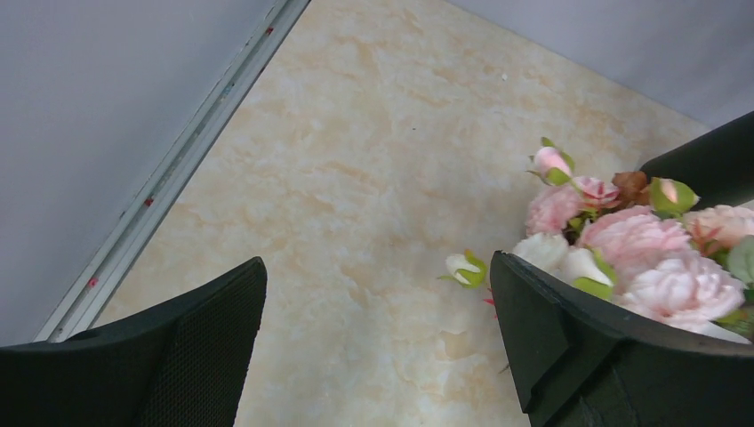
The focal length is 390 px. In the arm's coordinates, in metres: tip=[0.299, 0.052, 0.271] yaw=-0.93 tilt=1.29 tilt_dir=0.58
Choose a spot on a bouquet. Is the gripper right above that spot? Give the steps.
Bouquet: pixel (658, 257)
Going straight down, the gripper lands at: (331, 334)
Gap right in the image ≈ 0.177 m
Gap up in the image ≈ 0.026 m
Image right, in the arm's axes = (cos(yaw), sin(yaw)) = (cos(-0.93), sin(-0.93)) = (0.598, -0.802)
Image up, in the arm's axes = (-sin(yaw), cos(yaw)) = (0.802, 0.598)
Move = gap right × image right + gap up × image up = 0.177 × (0.598, -0.802) + 0.026 × (0.802, 0.598) = (0.127, -0.126) m
Goal = tip + move = (0.299, 0.052) + (0.127, -0.126) = (0.426, -0.074) m
Distance to move = √(0.127² + (-0.126)²) = 0.179 m
Lined up (within 0.02 m)? 0.179 ≥ 0.02, so no
